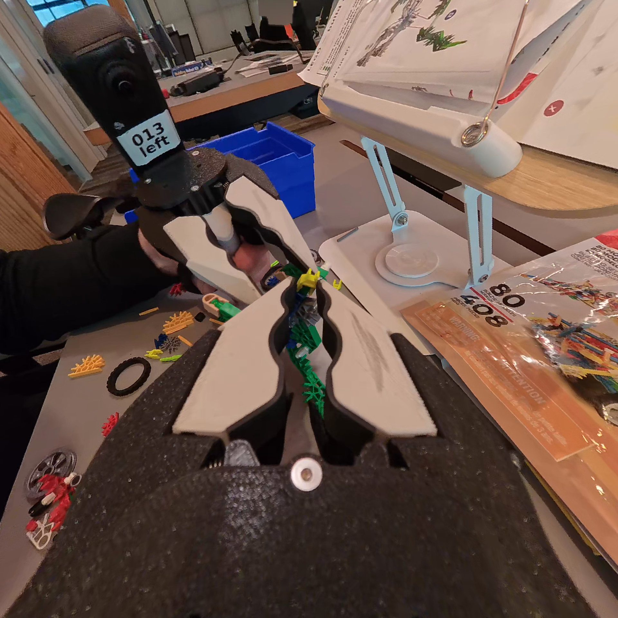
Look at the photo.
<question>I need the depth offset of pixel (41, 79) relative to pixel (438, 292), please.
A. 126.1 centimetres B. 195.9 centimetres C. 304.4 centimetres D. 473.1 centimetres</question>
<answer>C. 304.4 centimetres</answer>
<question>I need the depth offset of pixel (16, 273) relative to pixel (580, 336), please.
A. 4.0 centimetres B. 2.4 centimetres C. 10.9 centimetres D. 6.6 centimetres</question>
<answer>D. 6.6 centimetres</answer>
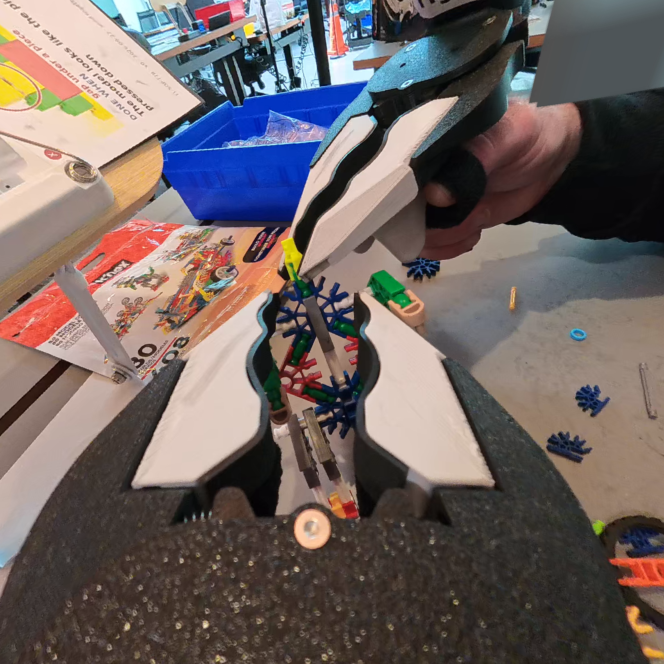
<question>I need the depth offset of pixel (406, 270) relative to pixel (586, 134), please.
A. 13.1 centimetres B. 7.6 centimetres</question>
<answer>A. 13.1 centimetres</answer>
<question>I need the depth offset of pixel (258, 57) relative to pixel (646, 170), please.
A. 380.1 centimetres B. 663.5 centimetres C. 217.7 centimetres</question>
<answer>C. 217.7 centimetres</answer>
